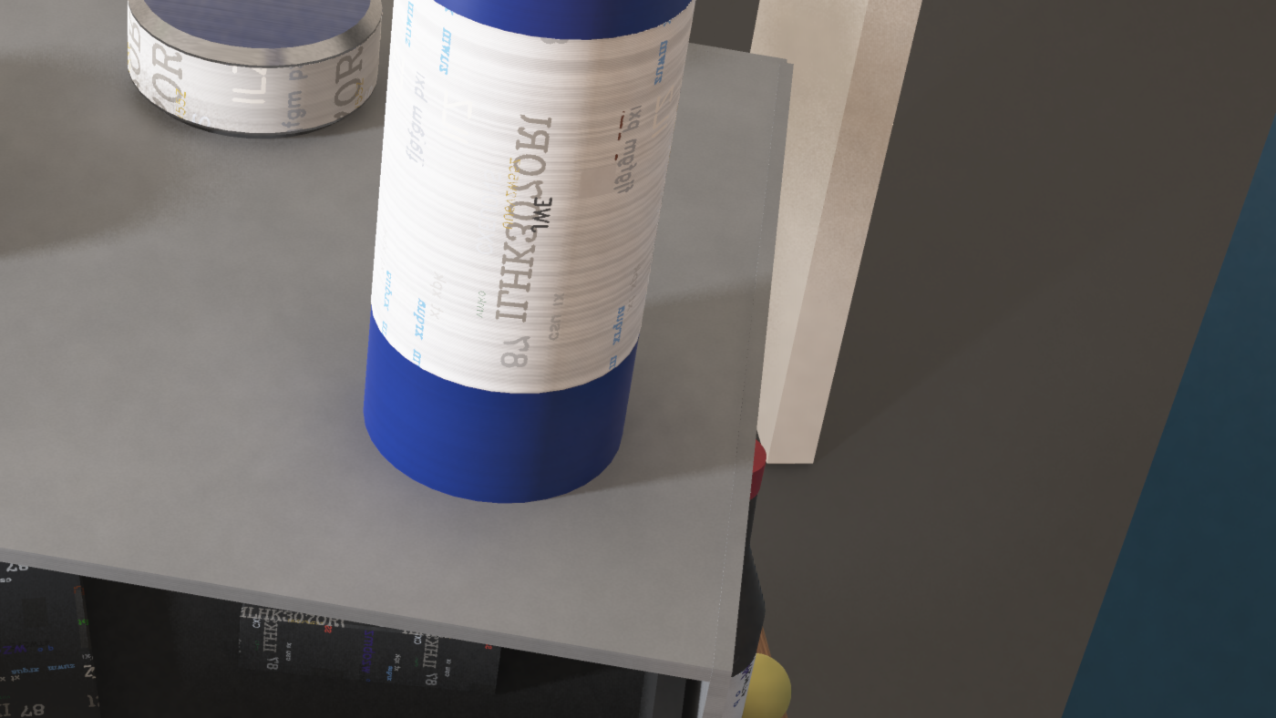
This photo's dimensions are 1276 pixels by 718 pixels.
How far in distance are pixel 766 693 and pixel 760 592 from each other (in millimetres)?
129

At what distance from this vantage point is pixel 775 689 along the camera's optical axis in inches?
47.06

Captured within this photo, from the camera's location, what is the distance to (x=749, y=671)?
1098mm

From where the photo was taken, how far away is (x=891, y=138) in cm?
309.2

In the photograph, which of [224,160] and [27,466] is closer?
[27,466]

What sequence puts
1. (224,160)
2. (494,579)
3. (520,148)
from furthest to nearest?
1. (224,160)
2. (494,579)
3. (520,148)

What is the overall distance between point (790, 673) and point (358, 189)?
5.197 ft

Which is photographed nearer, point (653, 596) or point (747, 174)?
point (653, 596)

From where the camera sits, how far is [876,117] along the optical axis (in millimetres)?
2255

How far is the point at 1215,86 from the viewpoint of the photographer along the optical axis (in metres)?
3.319

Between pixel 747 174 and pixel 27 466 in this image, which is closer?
pixel 27 466

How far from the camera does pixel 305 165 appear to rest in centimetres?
76.4

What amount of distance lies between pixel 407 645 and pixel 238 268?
0.146 metres

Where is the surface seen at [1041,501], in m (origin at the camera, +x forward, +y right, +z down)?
(2.538, 0.442, 0.156)

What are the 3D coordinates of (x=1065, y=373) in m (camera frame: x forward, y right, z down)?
(2.730, 0.505, 0.017)

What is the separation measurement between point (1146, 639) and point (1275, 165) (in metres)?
0.311

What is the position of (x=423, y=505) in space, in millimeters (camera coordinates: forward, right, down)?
(642, -60, 41)

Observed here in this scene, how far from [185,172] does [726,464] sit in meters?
0.211

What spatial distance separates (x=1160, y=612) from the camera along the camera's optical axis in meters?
1.348

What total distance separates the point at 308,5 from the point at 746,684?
455 mm

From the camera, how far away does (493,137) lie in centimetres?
57.3

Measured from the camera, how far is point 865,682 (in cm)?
228.4

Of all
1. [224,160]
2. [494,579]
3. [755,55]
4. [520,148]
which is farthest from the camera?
[755,55]
